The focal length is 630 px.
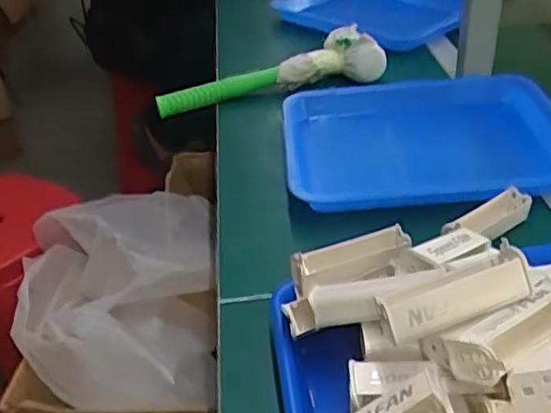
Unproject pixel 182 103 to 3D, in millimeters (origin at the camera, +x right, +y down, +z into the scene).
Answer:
(-133, -147, 896)

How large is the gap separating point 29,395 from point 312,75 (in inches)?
24.46

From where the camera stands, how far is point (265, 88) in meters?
0.911

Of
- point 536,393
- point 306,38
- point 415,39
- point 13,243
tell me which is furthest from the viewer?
point 306,38

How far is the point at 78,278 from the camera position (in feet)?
3.490

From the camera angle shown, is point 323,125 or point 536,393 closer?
point 536,393

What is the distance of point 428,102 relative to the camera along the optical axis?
83.7 cm

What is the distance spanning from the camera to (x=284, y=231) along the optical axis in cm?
69.6

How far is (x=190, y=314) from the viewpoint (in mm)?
1093

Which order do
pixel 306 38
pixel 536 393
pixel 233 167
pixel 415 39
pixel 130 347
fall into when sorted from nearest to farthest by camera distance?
pixel 536 393 → pixel 233 167 → pixel 130 347 → pixel 415 39 → pixel 306 38

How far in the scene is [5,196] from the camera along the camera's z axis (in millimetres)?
1233

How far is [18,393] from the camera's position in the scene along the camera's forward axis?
0.906 meters

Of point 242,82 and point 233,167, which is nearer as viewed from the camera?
point 233,167

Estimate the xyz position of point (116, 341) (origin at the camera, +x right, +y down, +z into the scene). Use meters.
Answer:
(-0.229, 0.194, 0.905)

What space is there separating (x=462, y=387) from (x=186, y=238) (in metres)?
0.891

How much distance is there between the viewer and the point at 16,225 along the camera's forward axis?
1175 millimetres

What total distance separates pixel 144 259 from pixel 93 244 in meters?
0.140

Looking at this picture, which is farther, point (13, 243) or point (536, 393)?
point (13, 243)

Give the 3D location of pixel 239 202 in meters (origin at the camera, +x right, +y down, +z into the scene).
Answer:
(-0.042, -0.005, 0.737)

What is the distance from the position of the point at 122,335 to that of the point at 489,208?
55.4 centimetres

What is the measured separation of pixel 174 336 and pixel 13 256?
31.7 centimetres

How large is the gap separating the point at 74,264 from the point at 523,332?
826mm

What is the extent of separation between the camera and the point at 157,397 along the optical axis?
92.1 cm
